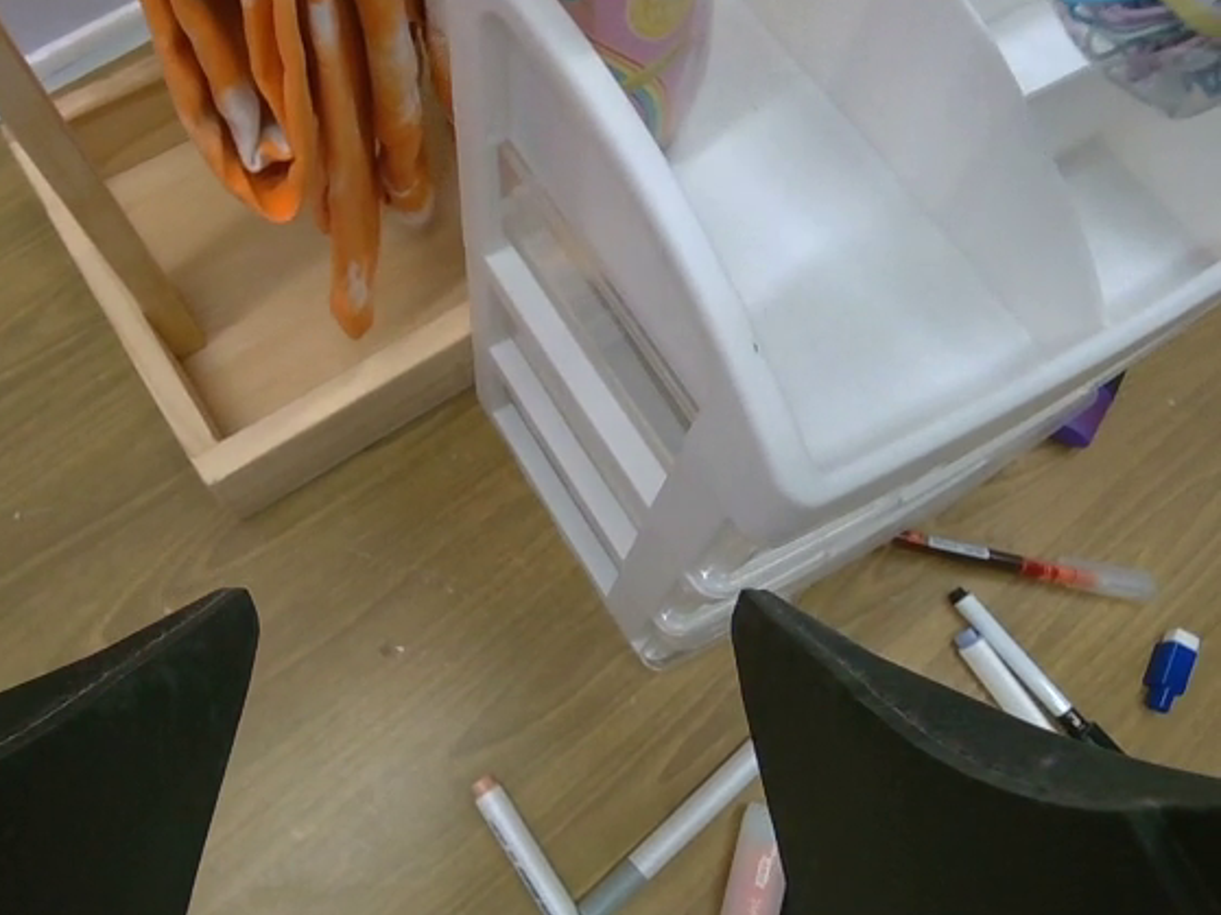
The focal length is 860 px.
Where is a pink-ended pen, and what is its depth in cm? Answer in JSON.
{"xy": [518, 846], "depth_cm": 36.8}
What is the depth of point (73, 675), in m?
0.104
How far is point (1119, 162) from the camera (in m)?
0.251
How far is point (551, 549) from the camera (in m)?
0.421
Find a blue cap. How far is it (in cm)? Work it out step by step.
Pixel: (1174, 654)
Opposite edges: (1156, 711), (1183, 630)
Size in pixels = √((1183 − 1156)² + (711 − 630)²) = 85 px
True size ≈ 4.1 cm
Depth = focal length × true size / size in pixels = 860 × 4.1 / 85 = 41.5 cm
